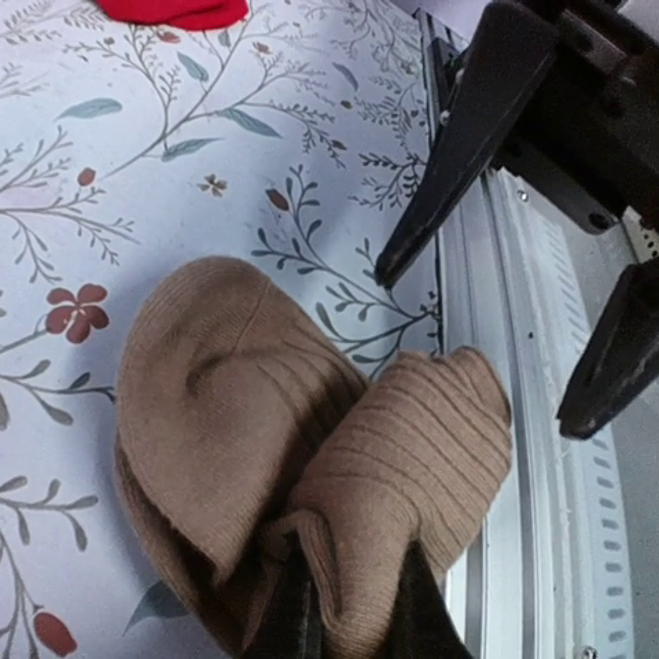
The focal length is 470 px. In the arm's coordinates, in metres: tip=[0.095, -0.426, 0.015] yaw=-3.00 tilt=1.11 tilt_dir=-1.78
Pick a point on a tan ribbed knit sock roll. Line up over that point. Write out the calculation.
Tan ribbed knit sock roll: at (416, 463)
Going straight down, the gripper lands at: (356, 559)
Offset right in the image ≈ 0.004 m
Offset up in the image ≈ 0.020 m
Image right, in the arm's axes = (cos(yaw), sin(yaw)) = (cos(-3.00), sin(-3.00)) = (-0.990, -0.141)
Image up, in the arm's axes = (-sin(yaw), cos(yaw)) = (0.141, -0.990)
Move = offset right × image right + offset up × image up = 0.004 × (-0.990, -0.141) + 0.020 × (0.141, -0.990) = (-0.001, -0.020) m
New position = tip + move = (0.095, -0.426) + (-0.001, -0.020) = (0.094, -0.446) m
Length of the move = √((-0.001)² + (-0.020)²) = 0.02002 m
Already lined up (within 0.02 m)? 0.02002 ≥ 0.02, so no
